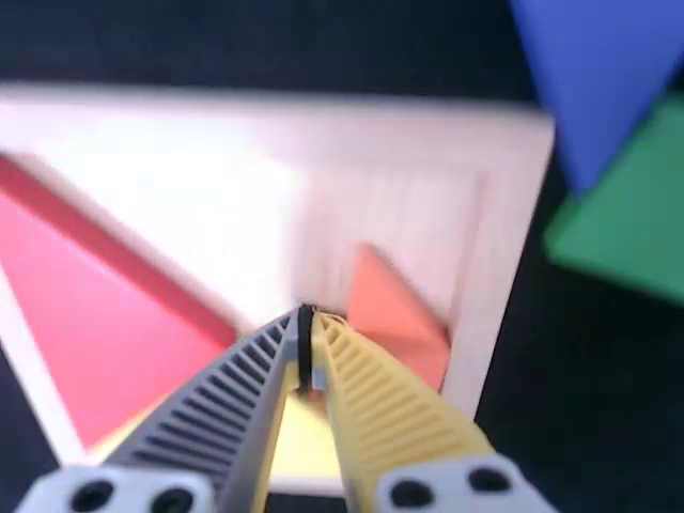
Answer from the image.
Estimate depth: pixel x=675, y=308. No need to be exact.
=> 107 millimeters
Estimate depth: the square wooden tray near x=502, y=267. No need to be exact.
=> 105 millimeters
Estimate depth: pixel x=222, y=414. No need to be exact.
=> 90 millimeters
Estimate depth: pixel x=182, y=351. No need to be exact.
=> 120 millimeters
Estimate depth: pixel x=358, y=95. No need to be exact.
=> 87 millimeters
